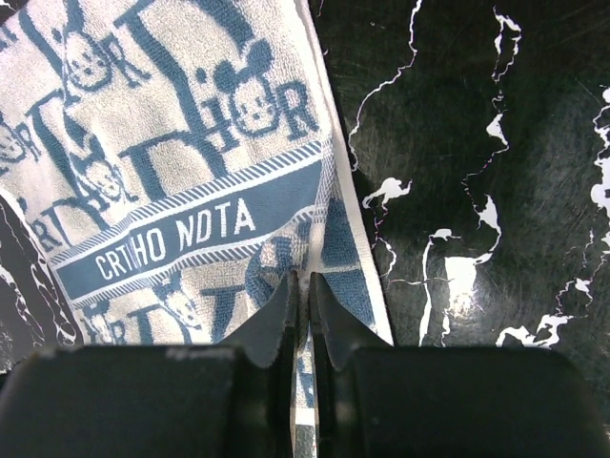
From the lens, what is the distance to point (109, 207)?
226 millimetres

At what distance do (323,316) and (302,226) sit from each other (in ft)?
0.264

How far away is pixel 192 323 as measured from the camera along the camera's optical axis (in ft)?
0.748

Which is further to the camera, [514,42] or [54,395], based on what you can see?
[514,42]

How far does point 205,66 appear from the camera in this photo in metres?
0.170

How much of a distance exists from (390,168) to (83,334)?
0.257 meters

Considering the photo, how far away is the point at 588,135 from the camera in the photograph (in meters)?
0.131

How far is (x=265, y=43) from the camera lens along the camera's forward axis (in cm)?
15.7

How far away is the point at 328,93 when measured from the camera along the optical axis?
0.159 m

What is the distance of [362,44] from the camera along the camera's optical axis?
15.0 cm

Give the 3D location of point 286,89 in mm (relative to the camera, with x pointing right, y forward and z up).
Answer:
(-10, 162, 62)

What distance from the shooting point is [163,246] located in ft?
0.708

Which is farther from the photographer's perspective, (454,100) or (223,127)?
(223,127)

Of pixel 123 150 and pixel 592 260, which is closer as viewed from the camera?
pixel 592 260

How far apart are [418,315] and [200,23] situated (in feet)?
0.545

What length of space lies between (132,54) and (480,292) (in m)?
0.197

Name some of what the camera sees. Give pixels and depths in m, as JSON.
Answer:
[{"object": "black marbled bench", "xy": [496, 114], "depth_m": 0.140}, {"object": "blue-white patterned cloth towel", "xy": [172, 153], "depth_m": 0.193}]

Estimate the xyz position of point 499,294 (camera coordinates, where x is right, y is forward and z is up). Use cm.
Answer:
(8.3, 16.1, -2.7)
